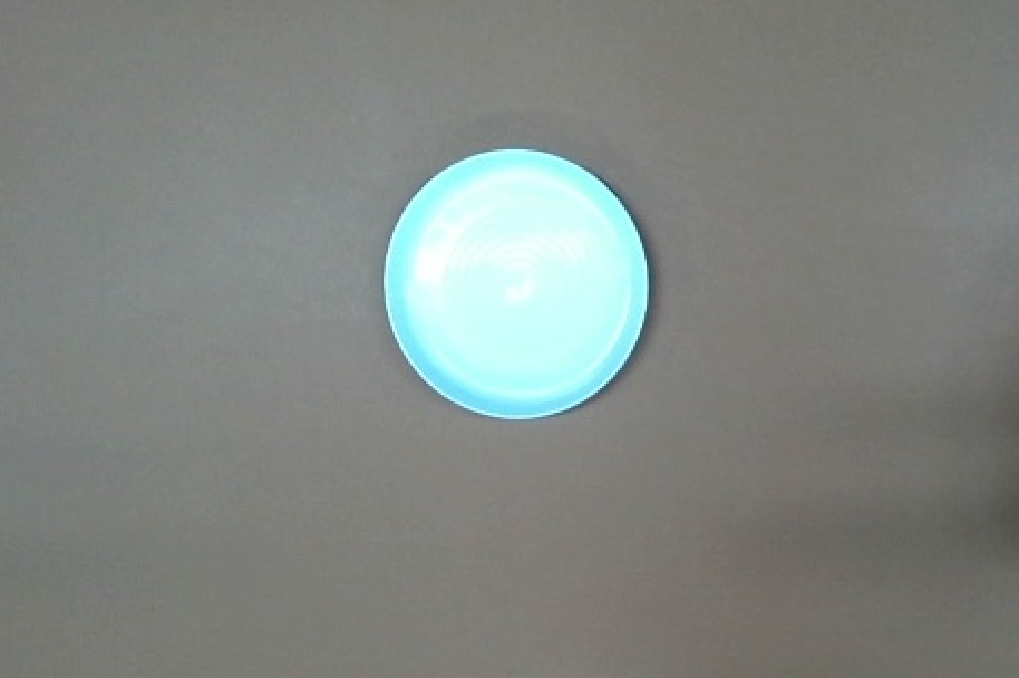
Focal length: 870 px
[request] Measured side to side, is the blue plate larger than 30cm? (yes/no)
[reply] no
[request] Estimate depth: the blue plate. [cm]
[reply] 60.8cm
